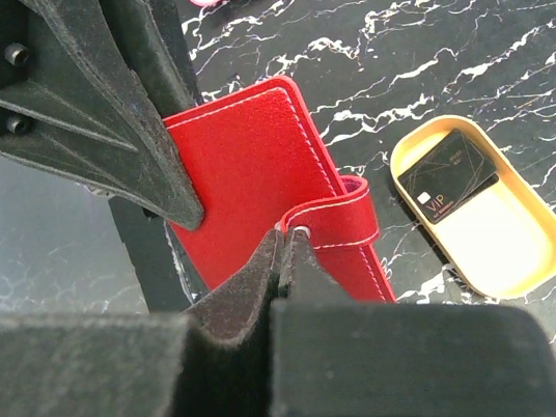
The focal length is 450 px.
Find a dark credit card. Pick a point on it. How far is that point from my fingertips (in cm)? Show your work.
Where the fingertips would meet: pixel (285, 239), depth ≈ 14.9 cm
Dark credit card: pixel (449, 175), depth ≈ 46.3 cm
Forward = object depth - fingertip depth = 46.3 - 14.9 = 31.4 cm
Right of the fingertips ≈ 15.3 cm
Down from the fingertips ≈ -2.8 cm
Distance = √(forward² + right² + down²) = √(31.4² + 15.3² + (-2.8)²) = 35.0 cm
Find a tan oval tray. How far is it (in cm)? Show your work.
Location: (501, 235)
Edges: (436, 240), (519, 174)
Apparent size = √((519 - 436)² + (240 - 174)²) = 106 px
True size ≈ 10.4 cm
Depth = focal length · true size / apparent size = 450 · 10.4 / 106 = 44.2 cm
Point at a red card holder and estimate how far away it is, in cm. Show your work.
Location: (270, 184)
Edges: (204, 217), (365, 182)
Apparent size = √((365 - 204)² + (217 - 182)²) = 165 px
True size ≈ 6.1 cm
Depth = focal length · true size / apparent size = 450 · 6.1 / 165 = 16.6 cm
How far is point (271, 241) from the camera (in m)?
0.128
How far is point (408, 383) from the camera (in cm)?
3.0
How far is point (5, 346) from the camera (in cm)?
3.2
